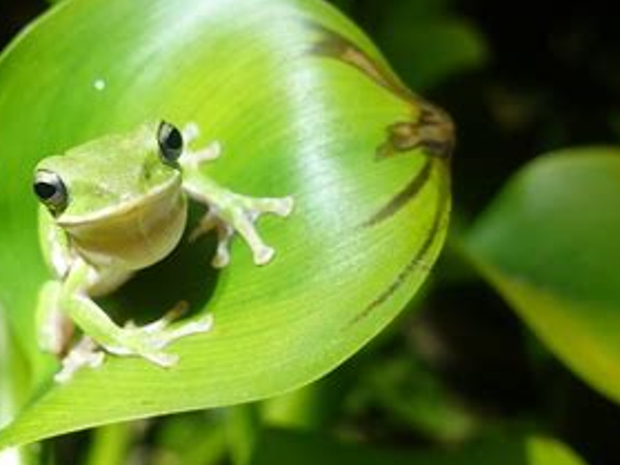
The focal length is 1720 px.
Input: point <536, 203> vs the large green leaf near <270, 147>, which is further away
Output: point <536, 203>
Input: Depth to the green tree frog, please. Measure in inches.
Output: 6.3 in
Input: How far is point <136, 188> from me, looking through this camera (inches)?
Output: 6.2 in
Input: Give the depth of point <41, 87> relative to the camera. Measure in inches.
Output: 6.3 in
